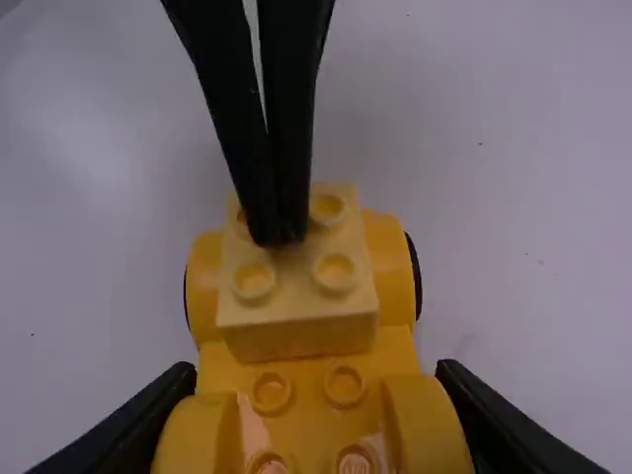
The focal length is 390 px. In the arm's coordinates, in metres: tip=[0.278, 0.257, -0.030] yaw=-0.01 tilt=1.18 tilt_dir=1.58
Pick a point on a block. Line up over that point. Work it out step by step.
Block: at (301, 300)
Spot straight below the gripper: (320, 383)
Offset right in the picture ≈ -0.002 m
Offset up in the picture ≈ 0.006 m
Picture right, in the arm's axes = (cos(yaw), sin(yaw)) = (cos(-0.01), sin(-0.01)) = (1.000, -0.010)
Picture up, in the arm's axes = (-sin(yaw), cos(yaw)) = (0.010, 1.000)
Move = offset right × picture right + offset up × picture up = -0.002 × (1.000, -0.010) + 0.006 × (0.010, 1.000) = (-0.002, 0.006) m
New position = tip + move = (0.278, 0.257) + (-0.002, 0.006) = (0.276, 0.263) m
Length of the move = √((-0.002)² + 0.006²) = 0.006 m
Lined up before the move (within 0.02 m)? 0.006 < 0.02, so yes
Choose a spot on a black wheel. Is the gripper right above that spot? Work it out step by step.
Black wheel: at (420, 303)
Spot straight below the gripper: (320, 383)
Offset right in the picture ≈ 0.028 m
Offset up in the picture ≈ 0.021 m
Picture right, in the arm's axes = (cos(yaw), sin(yaw)) = (cos(-0.01), sin(-0.01)) = (1.000, -0.010)
Picture up, in the arm's axes = (-sin(yaw), cos(yaw)) = (0.010, 1.000)
Move = offset right × picture right + offset up × picture up = 0.028 × (1.000, -0.010) + 0.021 × (0.010, 1.000) = (0.028, 0.021) m
New position = tip + move = (0.278, 0.257) + (0.028, 0.021) = (0.306, 0.278) m
Length of the move = √(0.028² + 0.021²) = 0.035 m
Lined up (within 0.02 m)? 0.035 ≥ 0.02, so no
